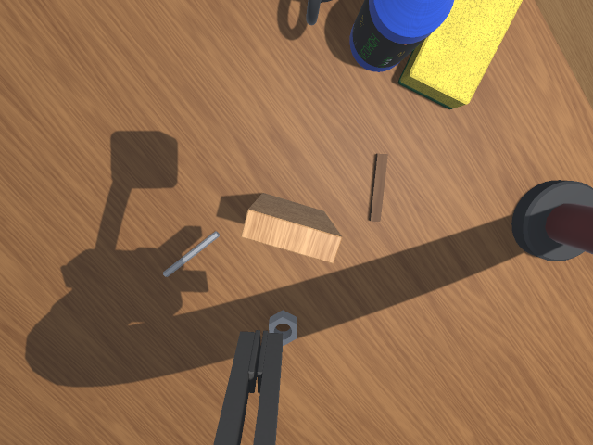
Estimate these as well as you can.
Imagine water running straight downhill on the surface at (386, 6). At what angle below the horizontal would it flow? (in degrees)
Approx. 55°
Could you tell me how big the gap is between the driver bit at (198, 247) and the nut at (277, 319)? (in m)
Approx. 0.114 m
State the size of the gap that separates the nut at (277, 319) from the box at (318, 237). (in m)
Approx. 0.107 m
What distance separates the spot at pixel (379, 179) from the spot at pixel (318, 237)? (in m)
Approx. 0.142 m
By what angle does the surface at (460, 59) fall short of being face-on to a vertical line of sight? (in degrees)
Approx. 0°
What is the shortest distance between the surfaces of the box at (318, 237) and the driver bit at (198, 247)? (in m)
Approx. 0.051 m
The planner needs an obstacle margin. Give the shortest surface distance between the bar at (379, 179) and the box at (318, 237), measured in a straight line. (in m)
Approx. 0.052 m
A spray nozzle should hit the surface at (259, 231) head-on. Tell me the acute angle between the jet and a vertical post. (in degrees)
Approx. 0°
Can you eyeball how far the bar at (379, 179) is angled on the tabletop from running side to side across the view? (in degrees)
Approx. 87°
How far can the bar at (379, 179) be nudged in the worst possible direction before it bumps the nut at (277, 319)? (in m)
Approx. 0.144 m
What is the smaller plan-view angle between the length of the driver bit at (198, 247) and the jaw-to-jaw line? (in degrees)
Approx. 40°
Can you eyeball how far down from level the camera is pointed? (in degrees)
Approx. 79°
